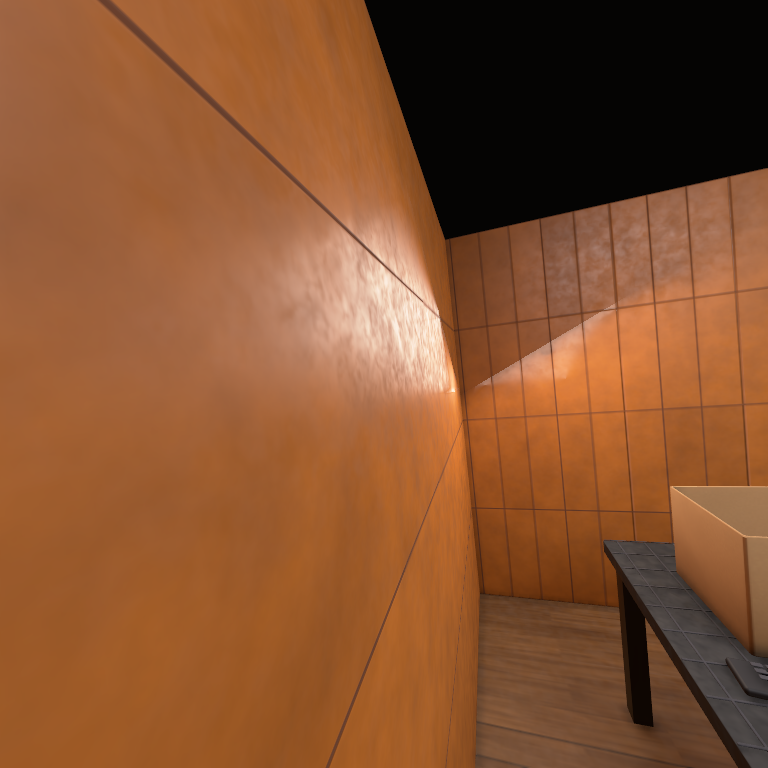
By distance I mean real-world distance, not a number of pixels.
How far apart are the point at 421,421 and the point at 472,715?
4.440 feet

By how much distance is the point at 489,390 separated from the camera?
2.12m

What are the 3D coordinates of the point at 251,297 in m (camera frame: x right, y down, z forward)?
(-0.112, -0.073, 0.276)

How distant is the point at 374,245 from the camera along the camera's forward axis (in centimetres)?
62.7

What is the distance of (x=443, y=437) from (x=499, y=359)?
103.8cm

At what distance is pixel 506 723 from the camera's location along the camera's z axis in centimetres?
142.1

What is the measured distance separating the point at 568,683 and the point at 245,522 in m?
2.12

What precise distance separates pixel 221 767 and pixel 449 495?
114.7 cm

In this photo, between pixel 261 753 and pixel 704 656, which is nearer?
pixel 261 753

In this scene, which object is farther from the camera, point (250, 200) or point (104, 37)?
point (250, 200)

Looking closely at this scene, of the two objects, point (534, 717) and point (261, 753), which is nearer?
point (261, 753)

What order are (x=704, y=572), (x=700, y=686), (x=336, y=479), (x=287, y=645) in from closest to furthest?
1. (x=287, y=645)
2. (x=336, y=479)
3. (x=700, y=686)
4. (x=704, y=572)

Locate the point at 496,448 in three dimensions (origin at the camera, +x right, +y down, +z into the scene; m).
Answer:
(0.737, 0.422, 2.136)

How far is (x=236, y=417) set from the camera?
9.73 inches

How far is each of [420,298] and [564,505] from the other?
1746 mm

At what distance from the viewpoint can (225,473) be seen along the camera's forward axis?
0.23m

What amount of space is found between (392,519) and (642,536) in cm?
212.5

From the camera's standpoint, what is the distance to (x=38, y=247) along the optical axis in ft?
0.47

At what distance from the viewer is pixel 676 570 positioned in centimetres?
118.3

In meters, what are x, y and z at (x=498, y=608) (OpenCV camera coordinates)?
(0.731, 1.433, 2.082)

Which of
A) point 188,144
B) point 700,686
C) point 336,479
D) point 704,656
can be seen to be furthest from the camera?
point 704,656

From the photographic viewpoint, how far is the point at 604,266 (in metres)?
1.89

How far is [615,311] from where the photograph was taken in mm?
1888
